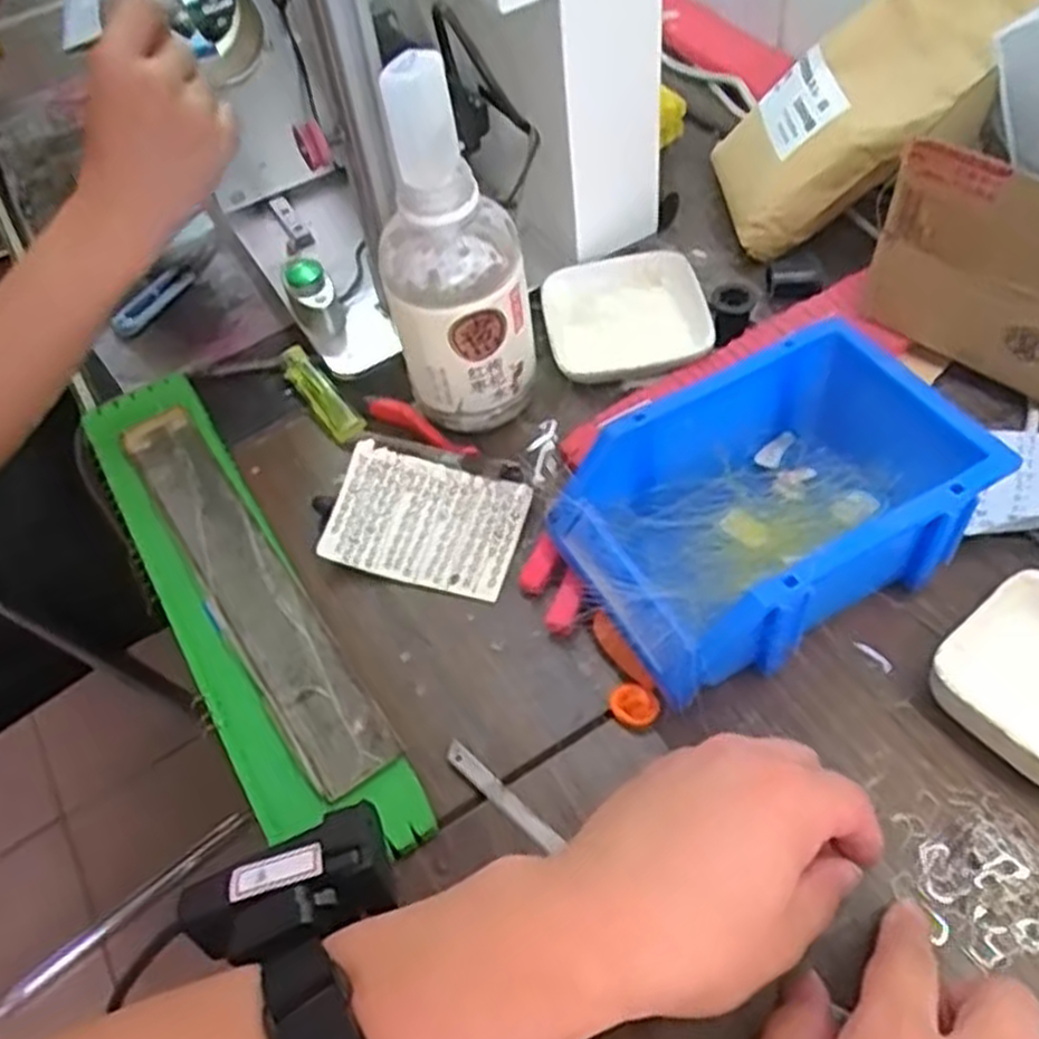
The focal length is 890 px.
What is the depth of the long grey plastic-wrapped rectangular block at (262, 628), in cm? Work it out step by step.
Edge pixels: (148, 419), (364, 780)
Physical span ≈ 22.5 cm
Span in pixels = √((364 - 148)² + (780 - 419)²) = 421 px
Distance from the camera = focal length · physical span / span in pixels = 890 · 22.5 / 421 = 47.6 cm
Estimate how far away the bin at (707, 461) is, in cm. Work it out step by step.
Edge pixels: (607, 617), (962, 412)
Physical span ≈ 20.2 cm
Span in pixels = √((962 - 607)² + (617 - 412)²) = 410 px
Distance from the camera = focal length · physical span / span in pixels = 890 · 20.2 / 410 = 43.8 cm
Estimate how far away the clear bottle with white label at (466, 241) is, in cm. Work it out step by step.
Edge pixels: (408, 48), (486, 432)
Physical span ≈ 20.6 cm
Span in pixels = √((486 - 408)² + (432 - 48)²) = 392 px
Distance from the camera = focal length · physical span / span in pixels = 890 · 20.6 / 392 = 46.8 cm
